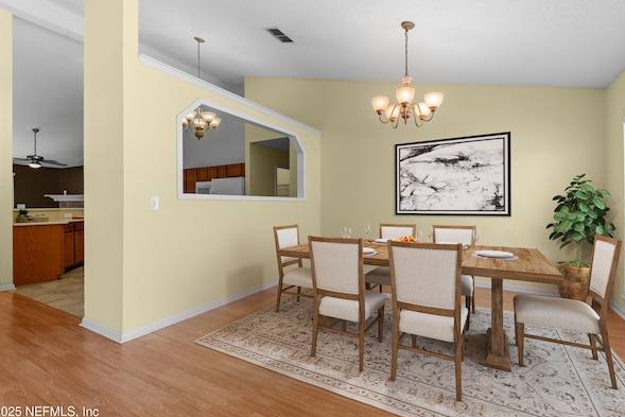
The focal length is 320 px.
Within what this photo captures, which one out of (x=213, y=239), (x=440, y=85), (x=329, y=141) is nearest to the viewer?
(x=213, y=239)

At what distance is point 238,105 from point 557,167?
12.9ft

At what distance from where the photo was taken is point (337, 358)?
235 cm

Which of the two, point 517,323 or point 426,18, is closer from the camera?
point 517,323

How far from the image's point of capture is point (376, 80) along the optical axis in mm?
4802

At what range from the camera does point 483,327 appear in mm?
2877

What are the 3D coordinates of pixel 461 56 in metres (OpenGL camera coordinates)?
(1.62, 1.65, -3.40)

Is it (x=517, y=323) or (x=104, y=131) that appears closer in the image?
(x=517, y=323)

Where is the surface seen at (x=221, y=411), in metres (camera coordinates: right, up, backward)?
(-0.50, -1.12, -1.79)

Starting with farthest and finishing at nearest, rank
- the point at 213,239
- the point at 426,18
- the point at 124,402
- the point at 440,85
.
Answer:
the point at 440,85
the point at 213,239
the point at 426,18
the point at 124,402

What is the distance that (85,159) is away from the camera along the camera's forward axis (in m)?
3.01

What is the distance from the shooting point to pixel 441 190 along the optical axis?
4435 millimetres

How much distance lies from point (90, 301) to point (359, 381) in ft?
8.18

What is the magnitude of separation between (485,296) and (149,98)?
167 inches

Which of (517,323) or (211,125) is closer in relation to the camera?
(517,323)

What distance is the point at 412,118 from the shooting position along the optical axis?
4.61 metres

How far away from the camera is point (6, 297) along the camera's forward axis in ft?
13.1

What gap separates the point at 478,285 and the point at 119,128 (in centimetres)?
457

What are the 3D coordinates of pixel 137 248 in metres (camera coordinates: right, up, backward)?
(-1.50, -0.34, -2.79)

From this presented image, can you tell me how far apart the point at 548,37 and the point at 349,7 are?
173cm

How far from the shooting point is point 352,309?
88.0 inches

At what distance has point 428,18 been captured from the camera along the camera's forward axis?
2.71m

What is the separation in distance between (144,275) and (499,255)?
2943mm
